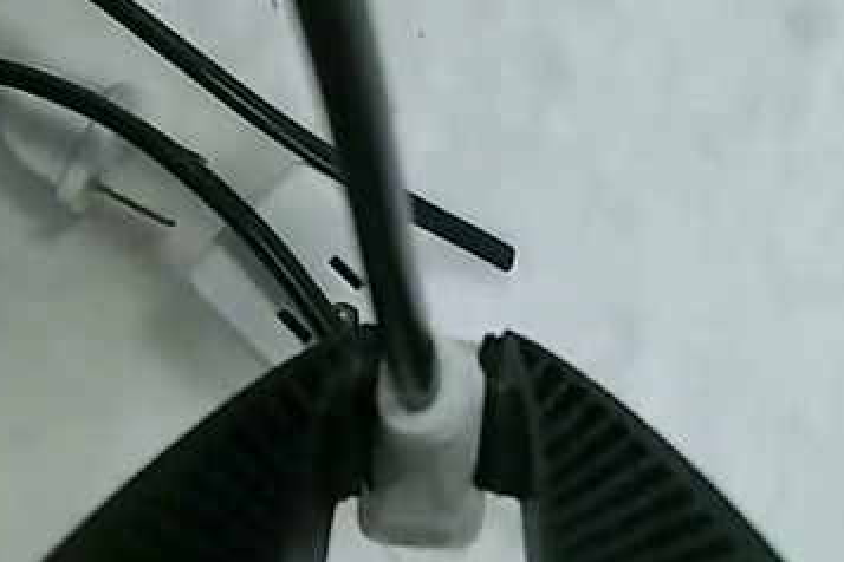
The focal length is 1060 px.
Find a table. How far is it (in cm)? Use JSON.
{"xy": [840, 12], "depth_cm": 19.9}
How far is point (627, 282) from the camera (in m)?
0.195
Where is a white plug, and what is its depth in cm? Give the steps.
Position in the image: (414, 473)
Edge pixels: (377, 437), (478, 444)
Apparent span = √((478 - 377)² + (444 - 437)²) = 101 px
True span ≈ 1.2 cm
Distance from the camera = focal length · true span / apparent span = 1060 · 1.2 / 101 = 12.6 cm
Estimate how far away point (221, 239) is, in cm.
17.3
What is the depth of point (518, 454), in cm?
11.9
